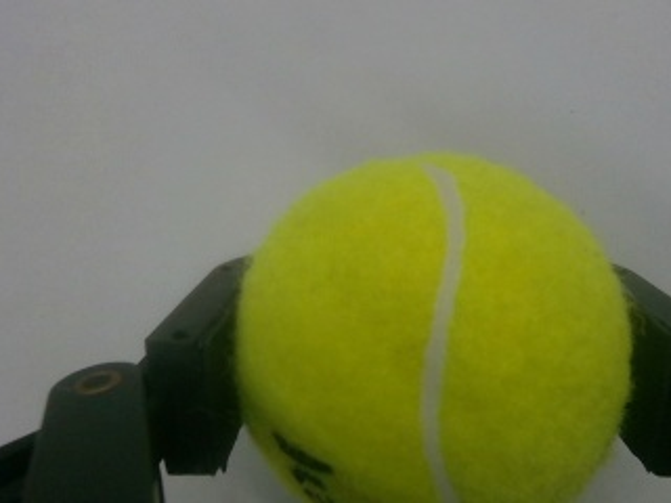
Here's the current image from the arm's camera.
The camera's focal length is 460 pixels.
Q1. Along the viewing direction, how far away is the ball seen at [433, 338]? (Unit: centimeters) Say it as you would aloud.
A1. Six centimetres.

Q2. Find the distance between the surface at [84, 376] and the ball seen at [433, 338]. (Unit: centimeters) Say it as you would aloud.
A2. Five centimetres.

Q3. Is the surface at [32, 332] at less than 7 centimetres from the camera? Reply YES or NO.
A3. NO.

